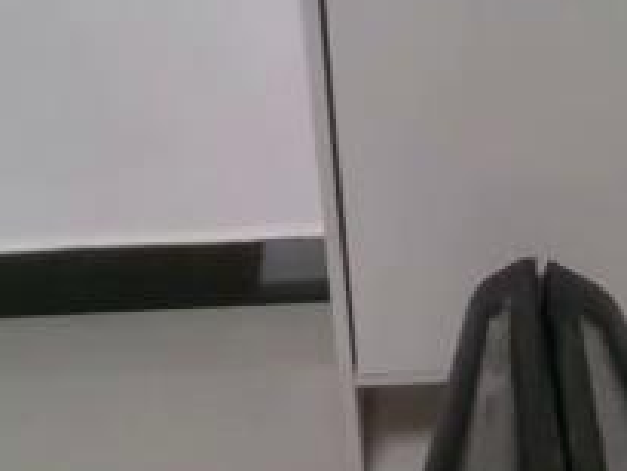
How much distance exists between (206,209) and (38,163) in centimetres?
13.9

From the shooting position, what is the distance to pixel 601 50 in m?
0.512

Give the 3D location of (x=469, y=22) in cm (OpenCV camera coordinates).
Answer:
(7.8, -10.4, 50.2)

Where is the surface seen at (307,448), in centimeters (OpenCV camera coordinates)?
(-0.4, 17.1, 79.9)

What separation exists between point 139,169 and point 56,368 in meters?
0.187

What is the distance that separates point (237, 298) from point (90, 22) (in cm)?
27.1

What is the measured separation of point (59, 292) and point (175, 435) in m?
0.194

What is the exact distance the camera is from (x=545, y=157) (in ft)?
1.799

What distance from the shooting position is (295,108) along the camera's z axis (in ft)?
2.726

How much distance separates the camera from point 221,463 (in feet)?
2.608

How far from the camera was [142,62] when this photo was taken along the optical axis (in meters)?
0.815

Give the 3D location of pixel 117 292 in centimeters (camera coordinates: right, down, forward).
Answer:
(-17.3, 5.3, 93.4)

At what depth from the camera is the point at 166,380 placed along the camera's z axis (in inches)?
34.43

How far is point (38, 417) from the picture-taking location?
85.3cm

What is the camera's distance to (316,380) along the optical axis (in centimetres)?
85.6

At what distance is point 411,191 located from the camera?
0.559 metres
